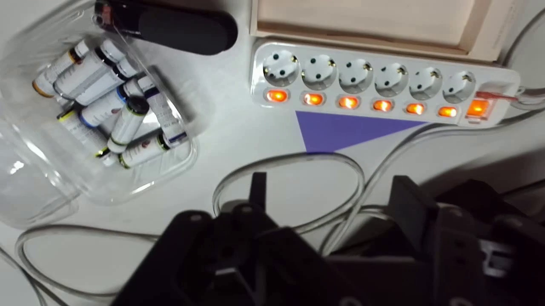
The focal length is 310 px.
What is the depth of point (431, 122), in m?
0.427
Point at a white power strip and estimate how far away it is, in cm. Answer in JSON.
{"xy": [309, 77], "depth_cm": 35.4}
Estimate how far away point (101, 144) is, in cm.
37.6
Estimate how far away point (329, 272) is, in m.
0.079
